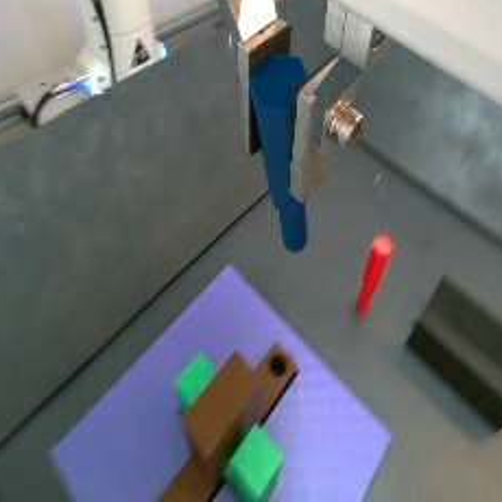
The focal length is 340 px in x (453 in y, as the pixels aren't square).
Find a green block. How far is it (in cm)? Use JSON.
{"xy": [254, 470], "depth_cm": 26.5}
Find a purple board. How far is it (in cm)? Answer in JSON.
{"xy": [132, 444], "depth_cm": 32.1}
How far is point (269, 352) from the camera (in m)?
0.36
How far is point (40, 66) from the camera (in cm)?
76.0
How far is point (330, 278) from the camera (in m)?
0.50
